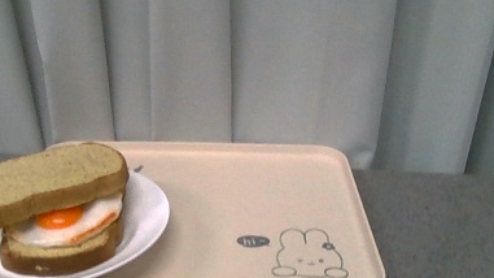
If I add a logo on one half, which half keeps it off the egg @ 60,227, right or left?
Answer:
right
Within the frame, could more equal-width items be lined up side by side to the left of the egg @ 60,227 than to its right?
Answer:
no
